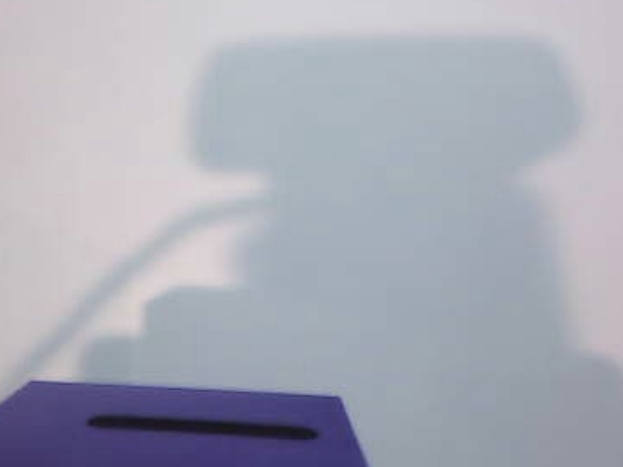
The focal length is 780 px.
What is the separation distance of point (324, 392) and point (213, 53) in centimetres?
8.4

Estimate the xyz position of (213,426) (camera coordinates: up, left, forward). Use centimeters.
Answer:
(-2.9, 1.5, 11.6)

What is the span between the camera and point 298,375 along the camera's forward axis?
18.2 centimetres

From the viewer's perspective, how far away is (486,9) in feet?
0.599

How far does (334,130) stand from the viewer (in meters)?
0.183

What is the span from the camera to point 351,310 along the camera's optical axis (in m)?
0.182

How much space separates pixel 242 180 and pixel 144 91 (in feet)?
0.104

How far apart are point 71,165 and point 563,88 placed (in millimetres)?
114

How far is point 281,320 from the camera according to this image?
0.599ft

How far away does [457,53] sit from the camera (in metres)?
0.183

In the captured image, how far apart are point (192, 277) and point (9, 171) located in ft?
0.171

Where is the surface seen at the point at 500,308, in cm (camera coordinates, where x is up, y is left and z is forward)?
(-1.7, -4.3, 18.1)

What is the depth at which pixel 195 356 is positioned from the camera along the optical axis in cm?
18.3

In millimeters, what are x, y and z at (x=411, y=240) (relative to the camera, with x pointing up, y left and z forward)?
(-2, -23, 182)

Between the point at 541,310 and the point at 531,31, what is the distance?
0.203 feet

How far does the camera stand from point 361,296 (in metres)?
0.182

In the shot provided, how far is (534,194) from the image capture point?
0.181 m

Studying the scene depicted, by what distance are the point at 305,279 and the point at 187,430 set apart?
0.241 feet
